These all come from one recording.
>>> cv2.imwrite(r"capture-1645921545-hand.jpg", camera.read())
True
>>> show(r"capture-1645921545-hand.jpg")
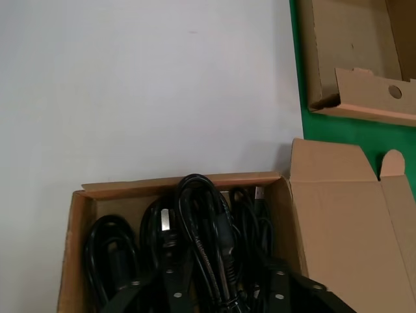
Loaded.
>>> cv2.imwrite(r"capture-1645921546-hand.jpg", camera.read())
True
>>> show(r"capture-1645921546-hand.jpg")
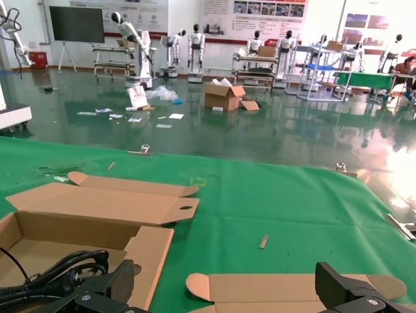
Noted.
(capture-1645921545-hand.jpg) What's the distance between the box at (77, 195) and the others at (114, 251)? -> 5.7 cm
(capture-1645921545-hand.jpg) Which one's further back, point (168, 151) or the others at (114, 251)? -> point (168, 151)
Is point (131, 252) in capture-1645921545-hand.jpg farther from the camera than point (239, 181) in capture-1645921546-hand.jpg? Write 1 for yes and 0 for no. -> 0
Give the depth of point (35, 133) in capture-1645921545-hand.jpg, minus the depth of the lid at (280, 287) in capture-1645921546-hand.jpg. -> -10.4 cm
